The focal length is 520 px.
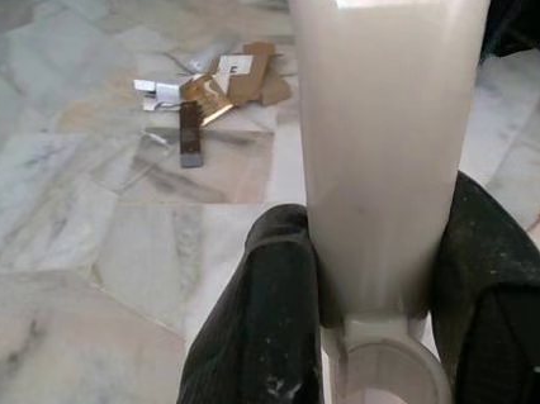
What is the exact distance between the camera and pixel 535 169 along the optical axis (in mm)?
1112

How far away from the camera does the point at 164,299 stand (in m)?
0.93

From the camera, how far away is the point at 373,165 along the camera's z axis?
0.07 meters

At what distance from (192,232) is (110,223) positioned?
0.17m

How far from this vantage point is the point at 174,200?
42.92 inches

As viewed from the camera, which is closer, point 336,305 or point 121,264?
point 336,305

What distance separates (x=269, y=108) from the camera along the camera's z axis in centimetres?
128.1

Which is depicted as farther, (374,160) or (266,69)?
(266,69)

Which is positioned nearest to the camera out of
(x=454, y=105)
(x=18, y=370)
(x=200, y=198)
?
(x=454, y=105)

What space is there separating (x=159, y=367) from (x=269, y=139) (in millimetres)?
576

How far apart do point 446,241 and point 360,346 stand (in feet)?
0.07

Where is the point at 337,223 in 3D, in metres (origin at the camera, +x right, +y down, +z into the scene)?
(0.010, 0.003, 0.072)

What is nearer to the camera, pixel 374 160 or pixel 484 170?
pixel 374 160

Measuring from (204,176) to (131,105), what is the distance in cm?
32.8

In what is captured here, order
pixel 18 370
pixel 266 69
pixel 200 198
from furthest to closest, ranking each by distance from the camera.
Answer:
1. pixel 266 69
2. pixel 200 198
3. pixel 18 370

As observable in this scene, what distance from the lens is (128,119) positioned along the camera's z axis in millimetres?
1281

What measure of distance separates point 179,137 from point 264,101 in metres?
0.23

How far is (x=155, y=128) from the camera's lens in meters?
1.25

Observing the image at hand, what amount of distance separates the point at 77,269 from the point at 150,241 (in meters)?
0.14

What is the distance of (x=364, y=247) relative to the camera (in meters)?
0.07

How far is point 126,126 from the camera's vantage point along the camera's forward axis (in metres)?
1.27

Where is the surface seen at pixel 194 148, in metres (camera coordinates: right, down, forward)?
(-0.161, -0.114, 1.145)

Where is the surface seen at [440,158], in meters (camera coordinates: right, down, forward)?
(0.022, -0.006, 0.065)
